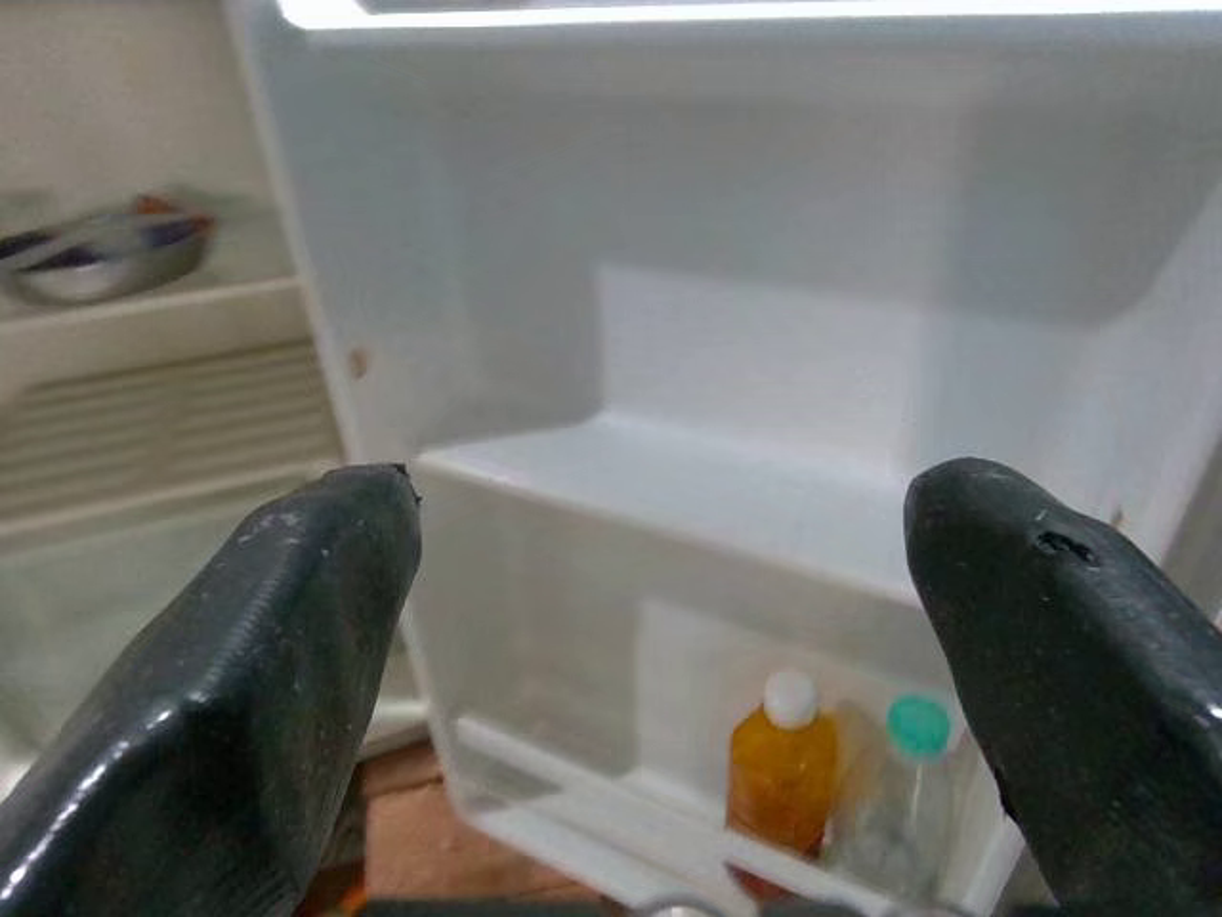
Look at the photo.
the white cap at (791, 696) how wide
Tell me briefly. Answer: That'd be about 3.4 cm.
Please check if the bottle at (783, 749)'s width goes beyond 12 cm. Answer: Nope
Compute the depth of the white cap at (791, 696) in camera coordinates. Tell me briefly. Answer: Looks like 47.4 cm.
